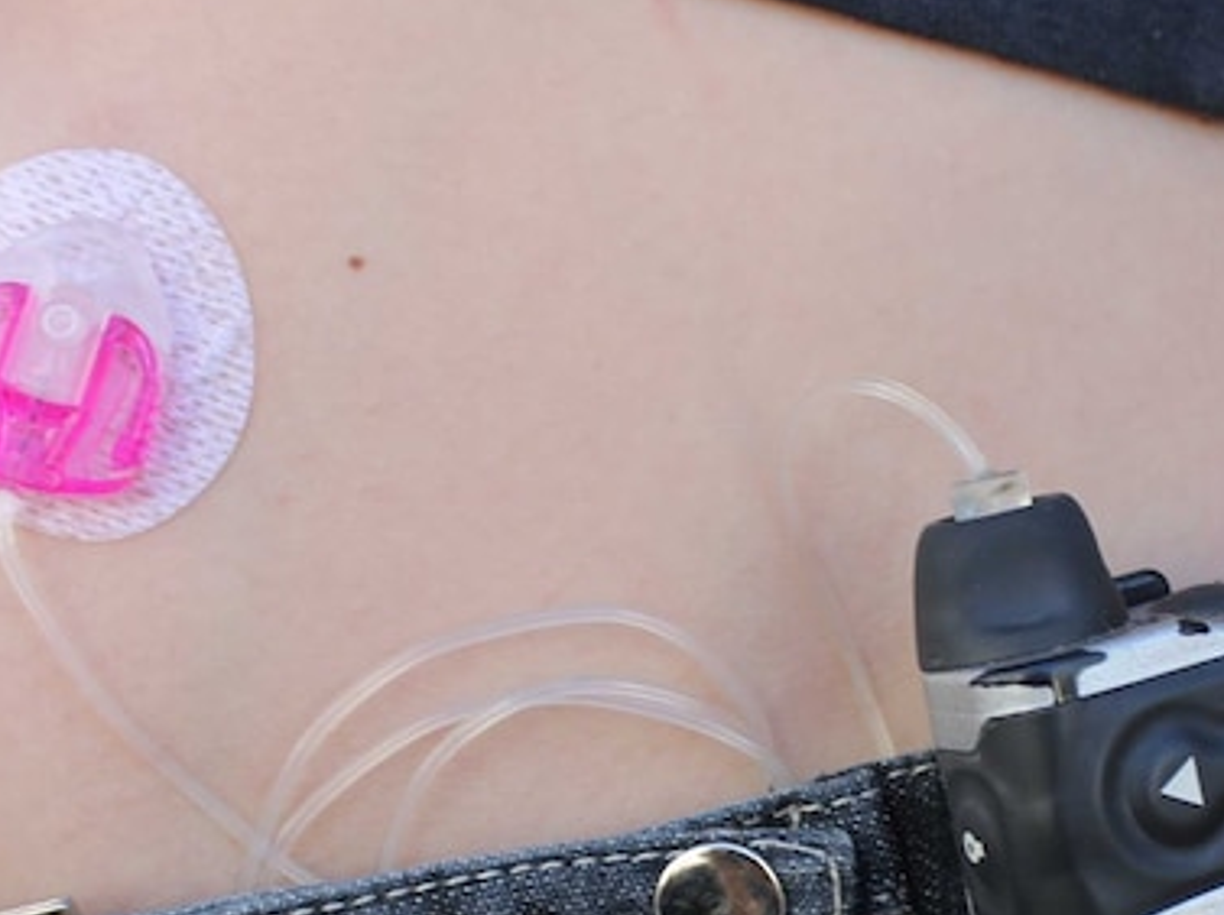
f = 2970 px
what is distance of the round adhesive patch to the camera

25.2 cm.

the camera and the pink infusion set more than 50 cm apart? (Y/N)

N.

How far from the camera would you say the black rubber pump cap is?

23.5 cm.

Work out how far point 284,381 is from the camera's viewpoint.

25.4 cm.

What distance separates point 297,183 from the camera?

25.5 cm.

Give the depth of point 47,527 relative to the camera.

25.4 cm.

